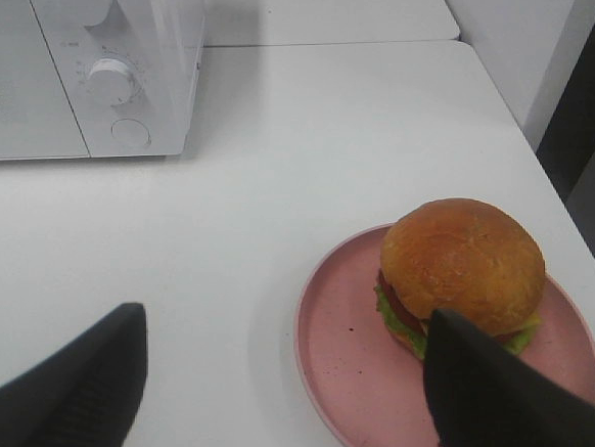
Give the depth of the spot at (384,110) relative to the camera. 0.577 metres
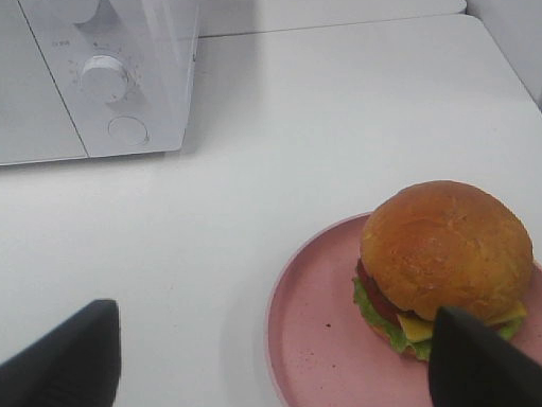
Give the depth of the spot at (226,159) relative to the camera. 0.508 metres
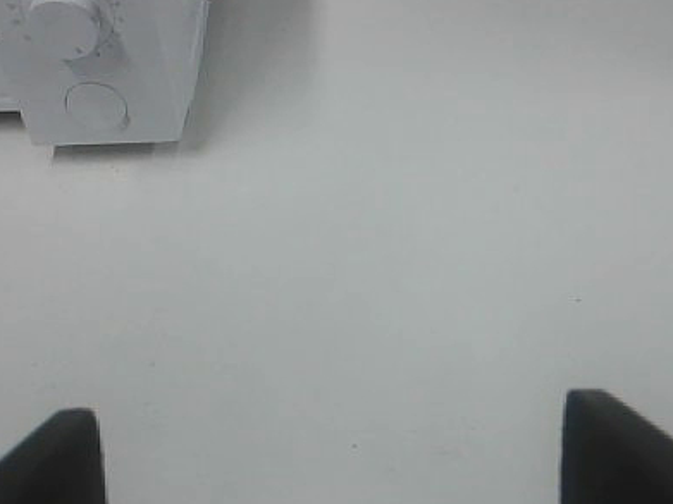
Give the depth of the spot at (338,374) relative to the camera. 0.402 metres
